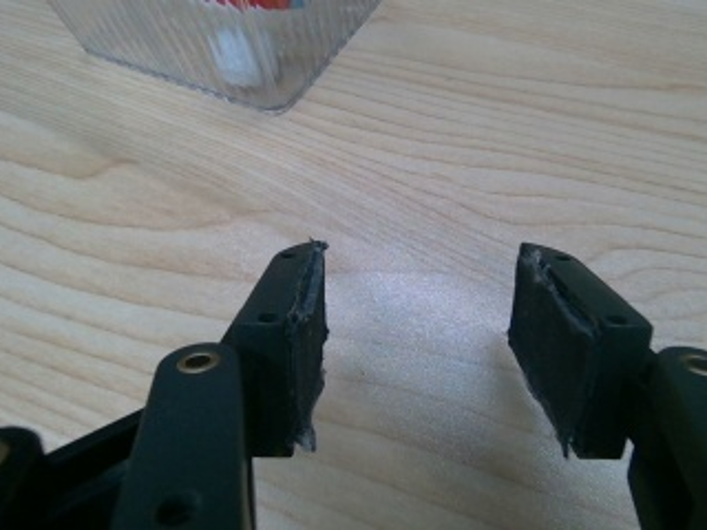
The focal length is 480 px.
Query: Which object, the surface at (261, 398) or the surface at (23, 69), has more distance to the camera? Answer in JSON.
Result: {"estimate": "surface at (23, 69)"}
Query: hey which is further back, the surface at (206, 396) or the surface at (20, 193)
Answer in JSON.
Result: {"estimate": "surface at (20, 193)"}
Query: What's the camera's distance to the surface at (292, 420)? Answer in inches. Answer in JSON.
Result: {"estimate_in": 3.0}
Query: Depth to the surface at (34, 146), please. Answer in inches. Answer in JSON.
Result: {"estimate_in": 6.8}
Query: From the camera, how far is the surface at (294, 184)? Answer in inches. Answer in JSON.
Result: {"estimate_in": 5.9}
